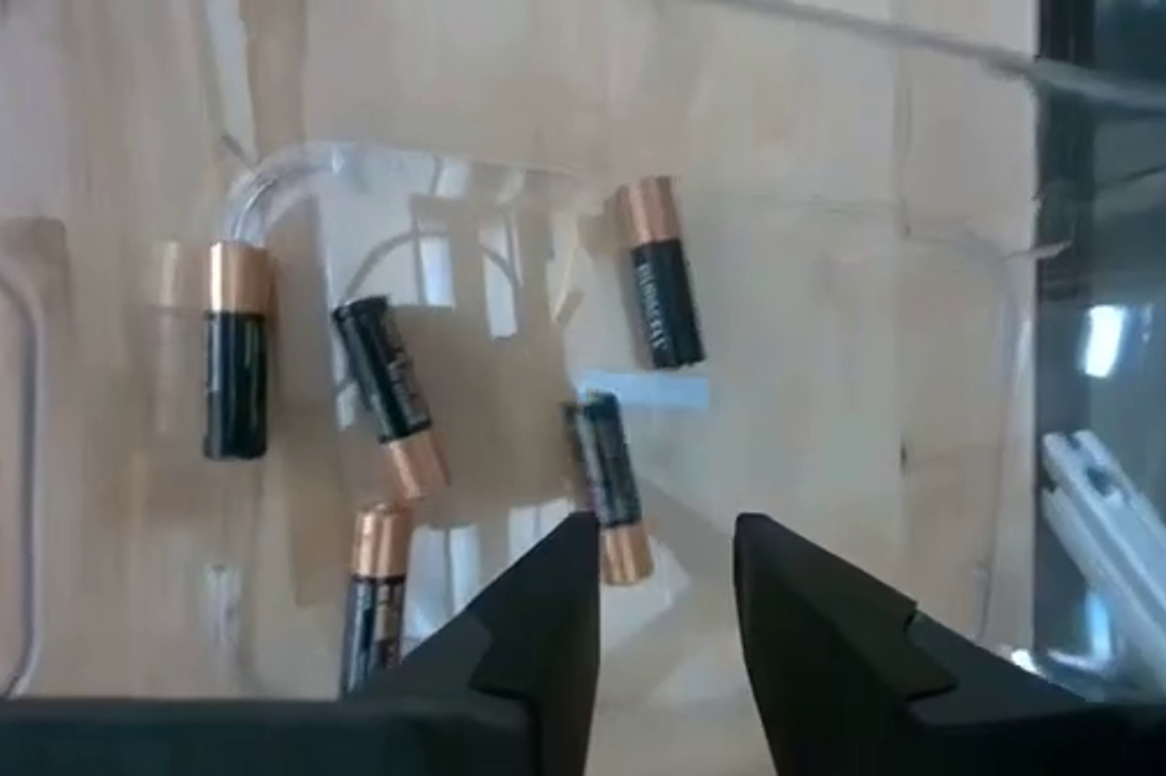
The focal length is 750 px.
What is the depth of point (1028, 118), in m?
0.241
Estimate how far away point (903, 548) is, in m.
0.243
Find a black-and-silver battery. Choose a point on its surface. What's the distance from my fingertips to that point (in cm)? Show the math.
Where the fingertips would meet: at (679, 553), depth ≈ 11.0 cm
Black-and-silver battery: at (647, 220), depth ≈ 20.7 cm
Forward = object depth − fingertip depth = 20.7 − 11.0 = 9.7 cm
Right of the fingertips ≈ 0.0 cm
Down from the fingertips ≈ -7.5 cm
Straight-line distance = √(forward² + right² + down²) = √(9.7² + 0.0² + (-7.5)²) = 12.3 cm
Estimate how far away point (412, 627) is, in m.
0.204
